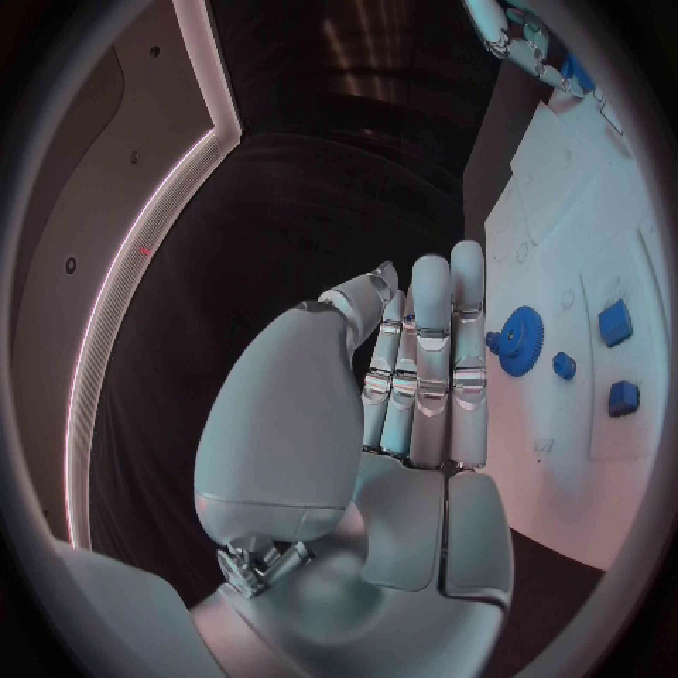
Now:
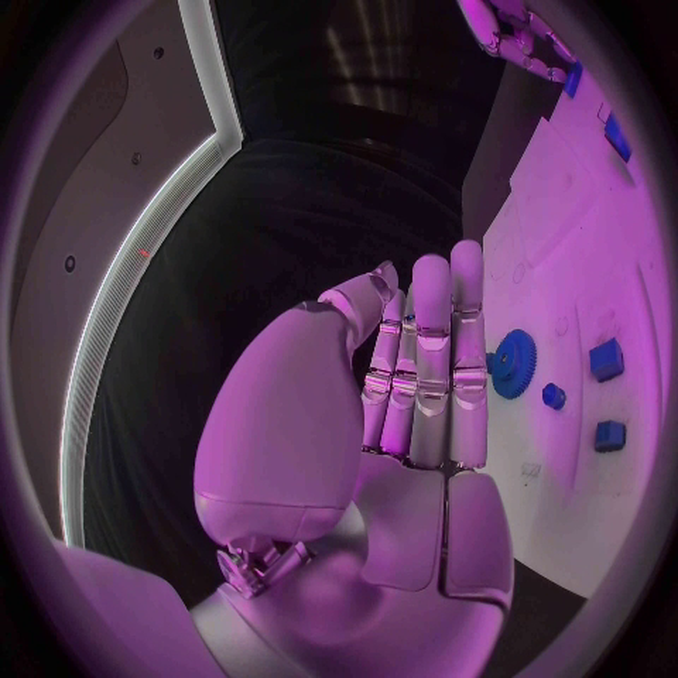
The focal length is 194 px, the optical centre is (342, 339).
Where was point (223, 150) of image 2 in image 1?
[222, 145]
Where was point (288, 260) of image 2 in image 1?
[290, 252]
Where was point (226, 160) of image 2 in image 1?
[225, 155]
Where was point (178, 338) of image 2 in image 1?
[180, 334]
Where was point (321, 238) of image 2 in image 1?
[322, 229]
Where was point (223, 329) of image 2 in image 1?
[226, 323]
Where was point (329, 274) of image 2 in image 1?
[330, 268]
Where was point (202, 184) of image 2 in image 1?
[201, 180]
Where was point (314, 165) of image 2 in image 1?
[313, 158]
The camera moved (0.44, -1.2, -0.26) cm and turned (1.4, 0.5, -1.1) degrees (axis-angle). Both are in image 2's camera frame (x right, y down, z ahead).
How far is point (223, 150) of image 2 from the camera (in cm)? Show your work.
Same point in image 1: (222, 145)
Lens distortion: too large to triangulate
Depth by eye: about 96.3 cm
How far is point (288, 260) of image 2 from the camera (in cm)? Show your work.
Same point in image 1: (290, 252)
Lens distortion: too large to triangulate
Depth by eye: about 79.8 cm
